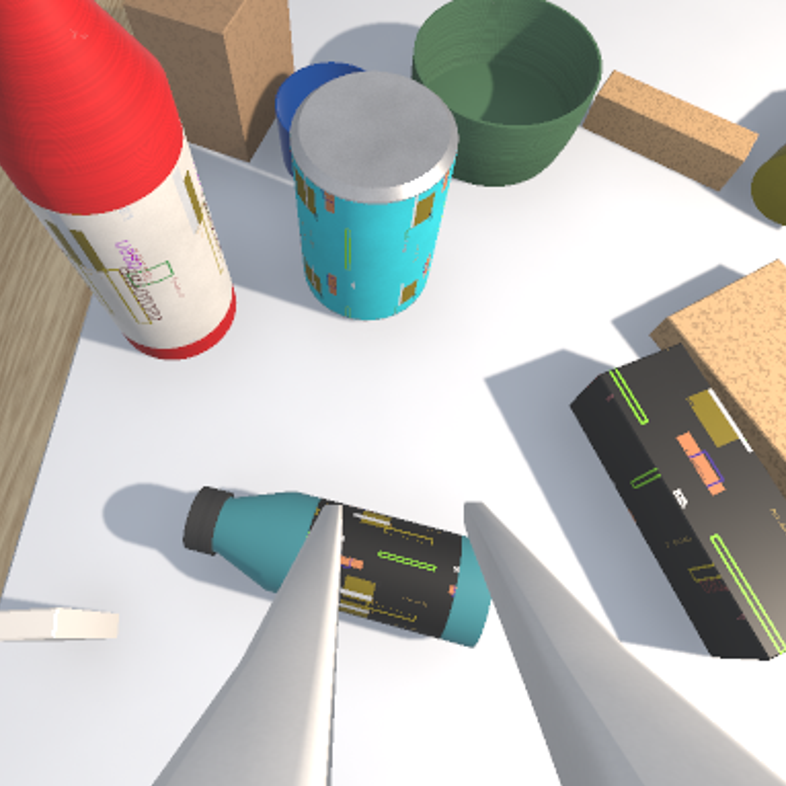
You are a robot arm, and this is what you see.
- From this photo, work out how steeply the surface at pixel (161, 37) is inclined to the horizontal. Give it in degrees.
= 90
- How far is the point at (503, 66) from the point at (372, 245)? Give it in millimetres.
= 227
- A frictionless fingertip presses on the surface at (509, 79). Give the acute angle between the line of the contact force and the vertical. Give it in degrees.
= 2
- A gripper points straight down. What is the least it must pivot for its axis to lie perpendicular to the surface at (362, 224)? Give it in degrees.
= 90
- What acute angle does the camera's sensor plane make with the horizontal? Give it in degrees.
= 22
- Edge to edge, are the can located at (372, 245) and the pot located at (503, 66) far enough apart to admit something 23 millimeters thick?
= Yes.
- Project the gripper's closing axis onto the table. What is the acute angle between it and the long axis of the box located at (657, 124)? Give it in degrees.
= 34
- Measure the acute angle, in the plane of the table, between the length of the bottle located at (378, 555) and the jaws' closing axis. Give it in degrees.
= 16
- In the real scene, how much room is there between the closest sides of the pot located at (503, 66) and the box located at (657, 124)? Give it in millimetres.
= 9
